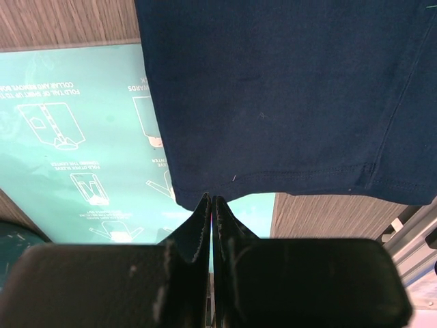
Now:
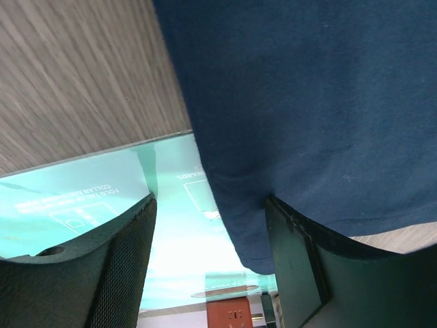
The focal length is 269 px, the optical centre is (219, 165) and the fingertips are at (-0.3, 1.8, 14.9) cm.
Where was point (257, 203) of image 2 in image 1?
[189, 125]
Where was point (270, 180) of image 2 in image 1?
[199, 104]
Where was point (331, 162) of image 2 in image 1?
[247, 93]
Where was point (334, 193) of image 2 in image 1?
[255, 136]
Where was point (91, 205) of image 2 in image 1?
[55, 104]
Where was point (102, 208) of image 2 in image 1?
[63, 110]
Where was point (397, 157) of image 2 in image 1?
[300, 102]
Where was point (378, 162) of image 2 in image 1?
[286, 105]
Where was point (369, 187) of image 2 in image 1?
[283, 134]
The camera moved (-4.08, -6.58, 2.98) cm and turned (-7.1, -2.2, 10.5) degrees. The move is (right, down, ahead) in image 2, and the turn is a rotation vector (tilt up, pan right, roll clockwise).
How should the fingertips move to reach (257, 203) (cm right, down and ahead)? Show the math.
In image 1: (189, 125)
Lens distortion: small
Corrected for the turn = (189, 125) rotated by (7.1, 2.2, -10.5) degrees = (189, 96)
Disparity in y = 96 - 203 = -107 px
Pixels from centre = 96 - 165 = -69 px
Depth = (focal length * move down - pixels from centre * move ahead) / disparity = (269 * (-6.58) - (-69) * 2.98) / (-107) = (-1770.02 - (-205.62)) / (-107) = -1564.4 / (-107) = 14.6 cm
Right of the camera = (x - centre x) * depth / focal length = (257 - 219) * 14.6 / 269 = 2.1 cm
Down from the camera = (y - centre y) * depth / focal length = (203 - 165) * 14.6 / 269 = 2.1 cm
Offset = (right, down, depth) - fingertips = (2.1, 2.1, 14.6) - (-0.3, 1.8, 14.9) = (2.4, 0.3, -0.3) cm
Is that point where the fingertips would close? maybe
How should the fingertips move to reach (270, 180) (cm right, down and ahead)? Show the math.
In image 1: (199, 104)
Lens distortion: small
Corrected for the turn = (199, 104) rotated by (7.1, 2.2, -10.5) degrees = (195, 72)
Disparity in y = 72 - 180 = -108 px
Pixels from centre = 72 - 165 = -93 px
Depth = (focal length * move down - pixels from centre * move ahead) / disparity = (269 * (-6.58) - (-93) * 2.98) / (-108) = (-1770.02 - (-277.14)) / (-108) = -1492.88 / (-108) = 13.8 cm
Right of the camera = (x - centre x) * depth / focal length = (270 - 219) * 13.8 / 269 = 2.6 cm
Down from the camera = (y - centre y) * depth / focal length = (180 - 165) * 13.8 / 269 = 0.8 cm
Offset = (right, down, depth) - fingertips = (2.6, 0.8, 13.8) - (-0.3, 1.8, 14.9) = (2.9, -1.0, -1.1) cm
Is that point where the fingertips would close? maybe
